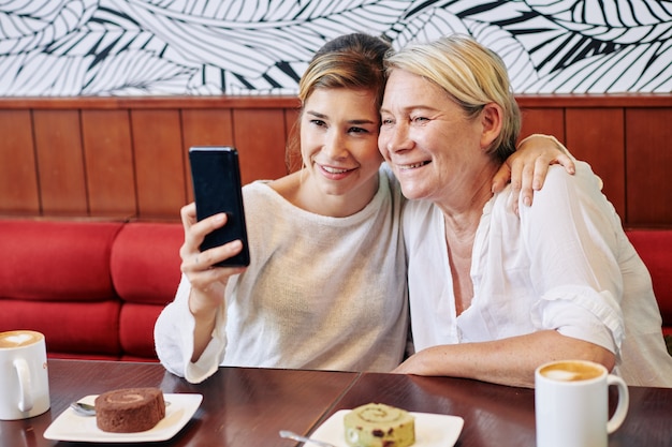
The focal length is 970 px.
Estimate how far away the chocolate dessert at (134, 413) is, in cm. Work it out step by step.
Opposite edges: (95, 412), (165, 409)
Physical size ≈ 10.0 cm
Size in the image = √((165 - 95)² + (412 - 409)²) = 70 px
Depth = focal length · physical size / size in the image = 970 · 10.0 / 70 = 138.6 cm
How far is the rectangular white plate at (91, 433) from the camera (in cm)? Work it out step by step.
Opposite edges: (42, 434), (196, 411)
Physical size ≈ 22.2 cm
Size in the image = √((196 - 42)² + (434 - 411)²) = 156 px
Depth = focal length · physical size / size in the image = 970 · 22.2 / 156 = 138.0 cm
